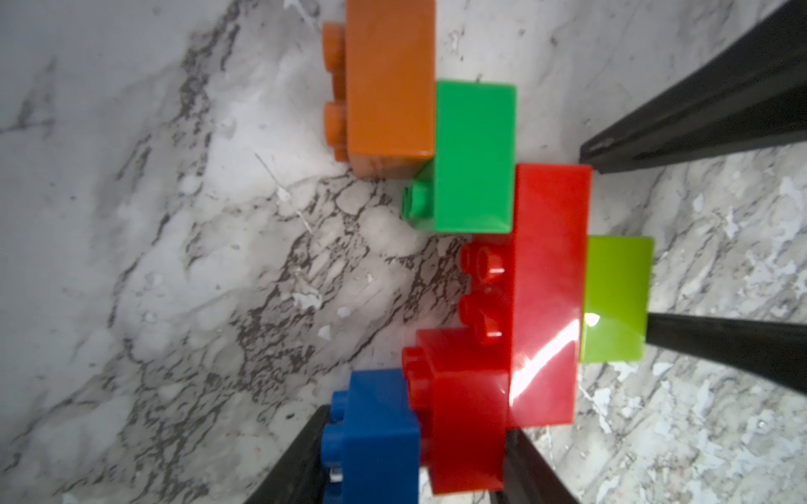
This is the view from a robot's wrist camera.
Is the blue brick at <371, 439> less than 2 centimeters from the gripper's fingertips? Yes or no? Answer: no
